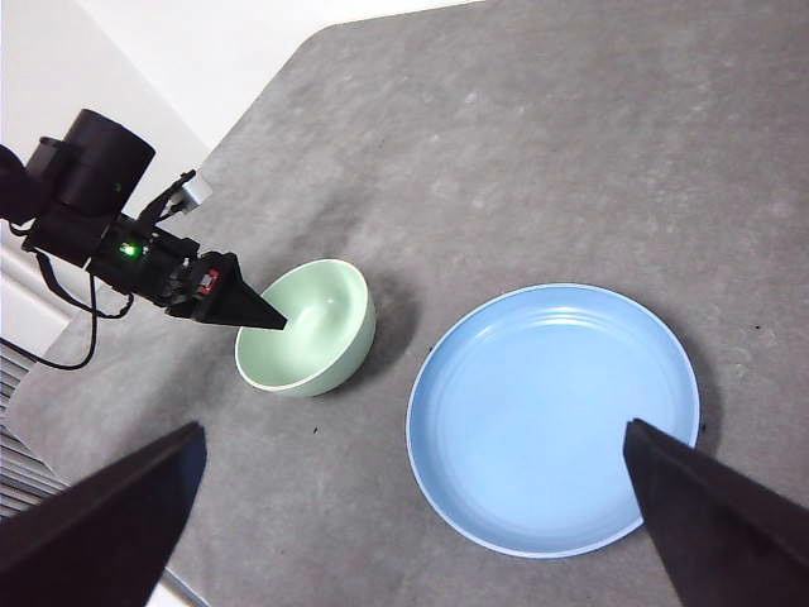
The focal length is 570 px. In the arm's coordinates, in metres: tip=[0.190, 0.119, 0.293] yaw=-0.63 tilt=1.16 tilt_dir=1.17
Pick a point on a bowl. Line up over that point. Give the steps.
Bowl: at (310, 329)
Going straight down, the gripper lands: below the image
Gap right in the image ≈ -0.233 m
Gap up in the image ≈ 0.286 m
Image right, in the arm's axes = (cos(yaw), sin(yaw)) = (cos(-0.63), sin(-0.63)) = (0.808, -0.589)
Image up, in the arm's axes = (-sin(yaw), cos(yaw)) = (0.589, 0.808)
Move = gap right × image right + gap up × image up = -0.233 × (0.808, -0.589) + 0.286 × (0.589, 0.808) = (-0.020, 0.368) m
New position = tip + move = (0.190, 0.119) + (-0.020, 0.368) = (0.170, 0.487) m
Length of the move = √((-0.020)² + 0.368²) = 0.369 m
Lined up to begin with (within 0.02 m)? 0.369 ≥ 0.02, so no
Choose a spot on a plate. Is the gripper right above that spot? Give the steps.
Plate: at (556, 417)
Going straight down, the gripper lands: below the image
Gap right in the image ≈ -0.021 m
Gap up in the image ≈ 0.149 m
Image right, in the arm's axes = (cos(yaw), sin(yaw)) = (cos(-0.63), sin(-0.63)) = (0.808, -0.589)
Image up, in the arm's axes = (-sin(yaw), cos(yaw)) = (0.589, 0.808)
Move = gap right × image right + gap up × image up = -0.021 × (0.808, -0.589) + 0.149 × (0.589, 0.808) = (0.071, 0.133) m
New position = tip + move = (0.190, 0.119) + (0.071, 0.133) = (0.261, 0.252) m
Length of the move = √(0.071² + 0.133²) = 0.151 m
Lined up (within 0.02 m)? 0.151 ≥ 0.02, so no
